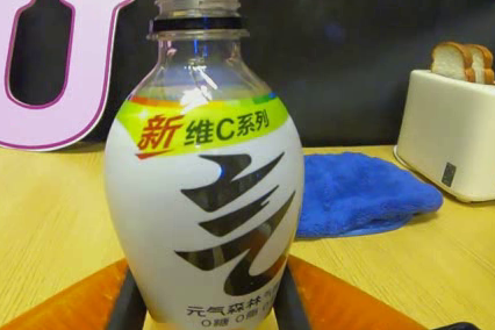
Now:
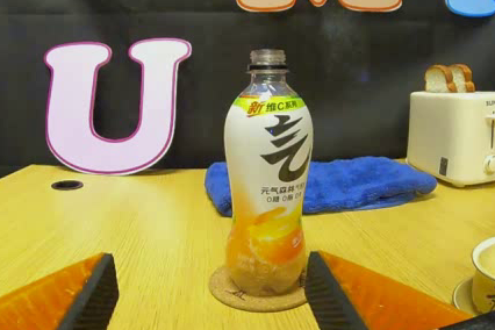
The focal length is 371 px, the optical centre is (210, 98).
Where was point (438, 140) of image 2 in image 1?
[445, 138]
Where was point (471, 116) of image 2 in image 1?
[493, 118]
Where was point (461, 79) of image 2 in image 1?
[481, 65]
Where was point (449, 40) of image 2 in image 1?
[458, 10]
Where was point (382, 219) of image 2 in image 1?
[372, 251]
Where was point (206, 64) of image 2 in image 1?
[154, 13]
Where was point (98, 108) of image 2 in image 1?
[17, 64]
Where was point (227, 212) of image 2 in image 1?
hidden
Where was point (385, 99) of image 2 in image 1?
[377, 72]
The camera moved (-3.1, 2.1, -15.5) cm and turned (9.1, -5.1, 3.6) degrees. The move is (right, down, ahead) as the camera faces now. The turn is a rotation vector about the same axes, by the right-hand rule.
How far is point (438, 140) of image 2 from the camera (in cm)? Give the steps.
In image 1: (445, 138)
Lens distortion: too large to triangulate
Estimated depth ≈ 51.8 cm
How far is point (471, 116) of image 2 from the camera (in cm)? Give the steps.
In image 1: (493, 118)
Lens distortion: too large to triangulate
Estimated depth ≈ 44.8 cm
